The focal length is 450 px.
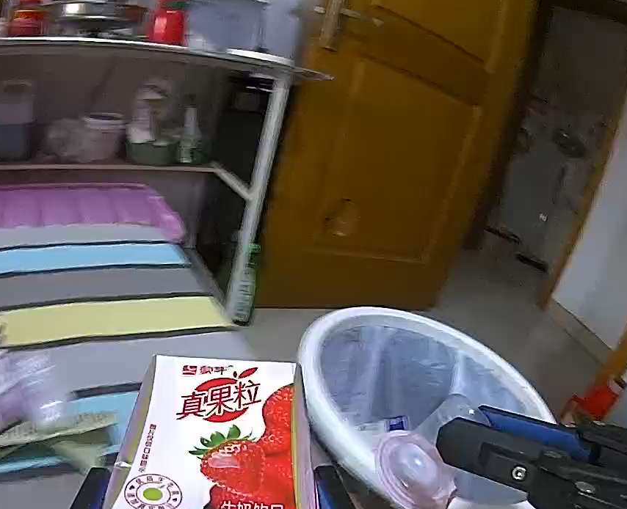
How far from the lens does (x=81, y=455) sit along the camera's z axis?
179mm

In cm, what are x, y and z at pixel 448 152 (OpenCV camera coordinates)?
(46.1, -35.8, 146.2)

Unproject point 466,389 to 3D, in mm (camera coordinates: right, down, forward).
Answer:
(160, 127, 427)

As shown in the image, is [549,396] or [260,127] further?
[549,396]

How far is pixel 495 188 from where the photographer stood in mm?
2956

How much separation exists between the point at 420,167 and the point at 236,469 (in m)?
1.428

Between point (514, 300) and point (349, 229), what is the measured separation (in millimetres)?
1485

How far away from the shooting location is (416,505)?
0.562 feet

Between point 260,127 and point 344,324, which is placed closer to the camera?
point 344,324

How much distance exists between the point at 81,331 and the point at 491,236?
10.449 ft

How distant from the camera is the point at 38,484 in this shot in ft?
0.527

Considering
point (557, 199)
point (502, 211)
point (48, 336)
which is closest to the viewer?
point (48, 336)

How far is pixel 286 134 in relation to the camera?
1198mm

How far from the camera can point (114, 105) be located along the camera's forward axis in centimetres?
119.7

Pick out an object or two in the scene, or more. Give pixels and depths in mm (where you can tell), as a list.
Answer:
- white trash bin [330,353]
- strawberry milk carton [220,470]: 101 mm
- metal shelf [73,168]: 1040 mm
- yellow door [404,67]: 1236 mm
- cup [411,466]: 182 mm

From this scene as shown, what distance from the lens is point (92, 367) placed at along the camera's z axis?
0.248 m

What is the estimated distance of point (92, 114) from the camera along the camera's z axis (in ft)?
3.819

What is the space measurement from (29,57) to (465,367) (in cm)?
124.6
